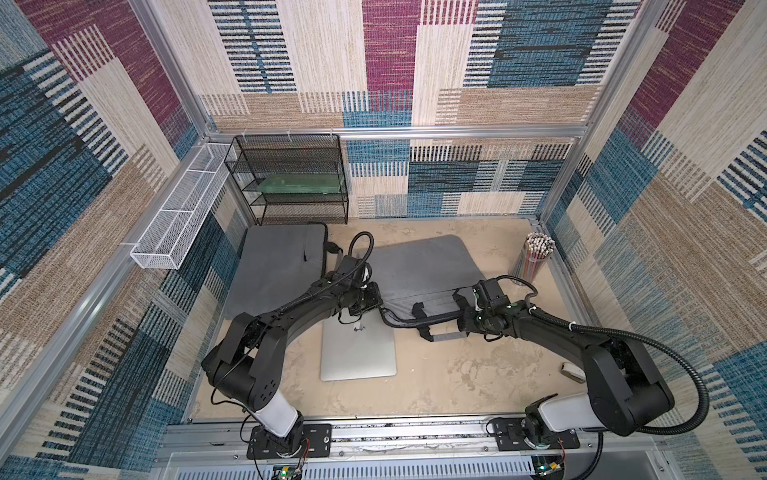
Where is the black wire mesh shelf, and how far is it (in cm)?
(285, 180), 99.7 cm
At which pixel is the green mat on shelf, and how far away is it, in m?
(271, 183), 1.007 m
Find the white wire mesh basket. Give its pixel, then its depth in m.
(161, 244), 0.712 m
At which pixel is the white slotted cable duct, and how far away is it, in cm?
(486, 468), 71.9 cm
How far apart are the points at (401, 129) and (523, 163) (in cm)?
46.4
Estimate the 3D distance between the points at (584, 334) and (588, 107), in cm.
76.0
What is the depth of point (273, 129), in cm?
94.9
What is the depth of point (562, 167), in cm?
108.3
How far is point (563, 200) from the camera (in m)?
1.140
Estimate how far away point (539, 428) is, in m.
0.663
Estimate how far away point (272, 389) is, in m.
0.481
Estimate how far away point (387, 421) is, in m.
0.786
